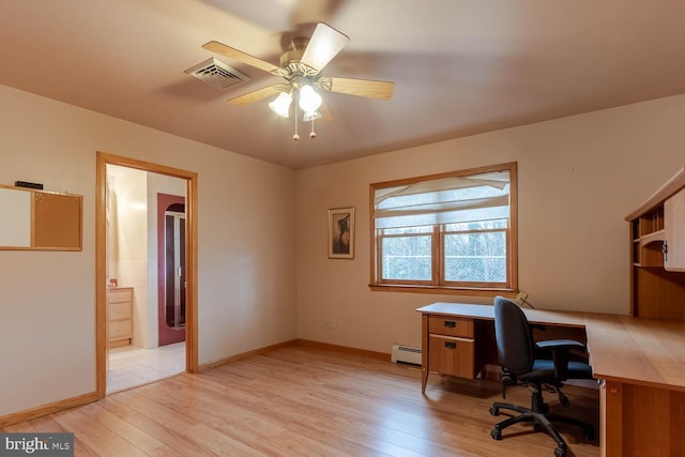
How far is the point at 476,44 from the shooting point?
206 cm

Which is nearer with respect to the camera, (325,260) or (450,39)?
(450,39)

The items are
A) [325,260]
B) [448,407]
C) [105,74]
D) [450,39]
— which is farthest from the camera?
[325,260]

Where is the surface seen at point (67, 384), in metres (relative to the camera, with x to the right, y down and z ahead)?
(-2.19, 1.25, 2.82)

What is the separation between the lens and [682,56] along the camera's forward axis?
218cm

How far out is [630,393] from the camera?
1.44 m

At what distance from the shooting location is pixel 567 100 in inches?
111

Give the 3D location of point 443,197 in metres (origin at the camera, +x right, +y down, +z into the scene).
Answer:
(1.10, -0.34, 3.86)

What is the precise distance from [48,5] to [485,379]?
13.8 ft

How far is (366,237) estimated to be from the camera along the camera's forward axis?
442cm

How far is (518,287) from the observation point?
11.1ft

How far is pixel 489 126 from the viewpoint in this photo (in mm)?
3434

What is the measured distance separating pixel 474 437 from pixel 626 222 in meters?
2.13

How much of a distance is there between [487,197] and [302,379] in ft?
8.58

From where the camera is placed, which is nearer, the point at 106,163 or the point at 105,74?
the point at 105,74

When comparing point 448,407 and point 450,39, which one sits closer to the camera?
point 450,39

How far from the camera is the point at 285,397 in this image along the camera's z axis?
3.06 m

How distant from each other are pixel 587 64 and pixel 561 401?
244 cm

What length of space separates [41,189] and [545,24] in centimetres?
359

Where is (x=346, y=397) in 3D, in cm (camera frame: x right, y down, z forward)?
(3, 146, 306)

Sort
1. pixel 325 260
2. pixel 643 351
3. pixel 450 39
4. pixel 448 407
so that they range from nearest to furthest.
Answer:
pixel 643 351 < pixel 450 39 < pixel 448 407 < pixel 325 260

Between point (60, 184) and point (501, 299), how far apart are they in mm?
3487

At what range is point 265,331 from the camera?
4.56 metres
